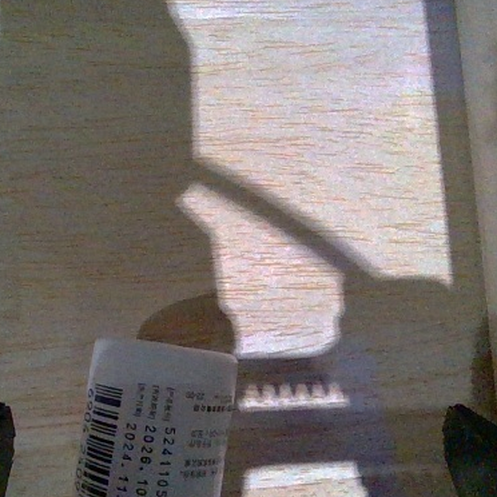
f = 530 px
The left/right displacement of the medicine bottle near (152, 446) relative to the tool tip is 13 millimeters to the left.
